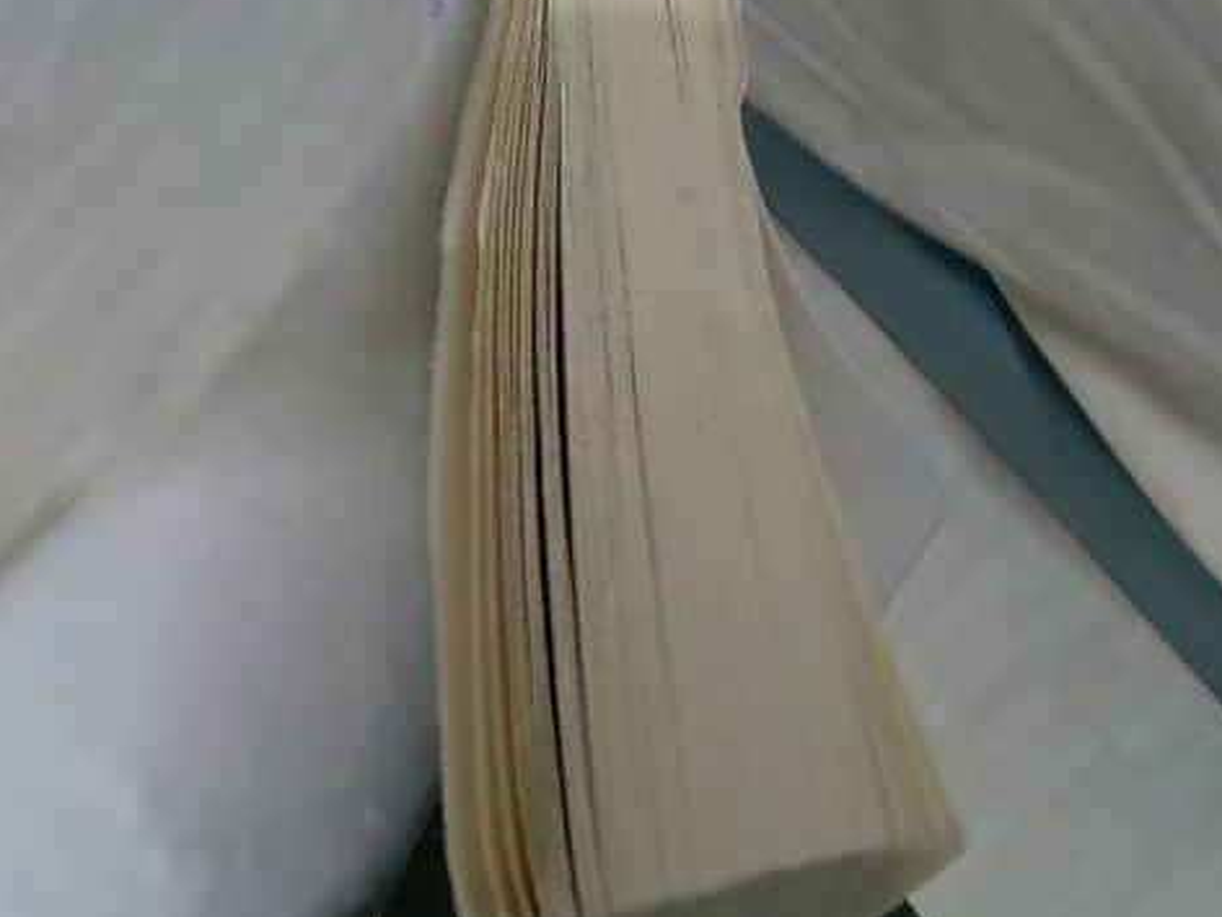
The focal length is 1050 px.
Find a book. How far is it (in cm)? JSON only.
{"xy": [695, 799], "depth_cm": 6.0}
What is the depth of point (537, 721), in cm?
6.1
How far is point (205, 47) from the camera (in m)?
0.600
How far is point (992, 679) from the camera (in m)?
0.589
